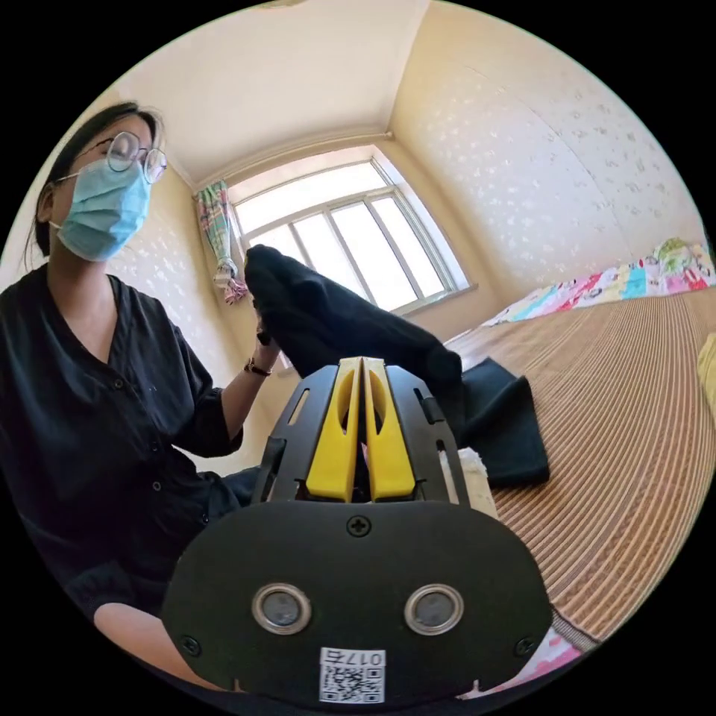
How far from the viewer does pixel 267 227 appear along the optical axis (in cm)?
177.6

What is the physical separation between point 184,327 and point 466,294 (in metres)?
2.27

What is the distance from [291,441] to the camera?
0.07 metres

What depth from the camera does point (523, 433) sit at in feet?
0.77

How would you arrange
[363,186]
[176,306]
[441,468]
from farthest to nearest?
[363,186]
[176,306]
[441,468]

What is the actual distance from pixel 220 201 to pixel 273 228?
636 millimetres

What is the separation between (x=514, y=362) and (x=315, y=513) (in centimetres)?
64.4

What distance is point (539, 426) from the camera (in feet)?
0.76

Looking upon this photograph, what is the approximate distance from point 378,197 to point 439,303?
1461 mm

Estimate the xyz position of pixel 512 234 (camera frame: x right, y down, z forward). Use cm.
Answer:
(134.9, -113.8, 129.9)

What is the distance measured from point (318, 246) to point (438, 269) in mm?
1256

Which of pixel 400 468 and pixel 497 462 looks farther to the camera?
pixel 497 462

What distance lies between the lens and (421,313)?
1.75 meters

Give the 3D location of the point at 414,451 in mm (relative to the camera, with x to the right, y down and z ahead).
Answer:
(20, 30, 68)

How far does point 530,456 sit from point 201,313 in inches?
71.32

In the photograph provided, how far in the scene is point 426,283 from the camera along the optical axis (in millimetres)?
1993

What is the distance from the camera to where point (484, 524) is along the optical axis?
0.135 ft

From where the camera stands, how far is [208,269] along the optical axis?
5.046 ft

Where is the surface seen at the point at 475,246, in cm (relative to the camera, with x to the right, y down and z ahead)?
(124.0, -124.4, 176.8)

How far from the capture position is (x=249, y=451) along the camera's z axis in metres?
1.23

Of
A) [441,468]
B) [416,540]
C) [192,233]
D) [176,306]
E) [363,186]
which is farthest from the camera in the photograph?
[363,186]

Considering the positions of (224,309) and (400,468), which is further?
(224,309)

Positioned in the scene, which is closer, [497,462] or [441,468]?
[441,468]
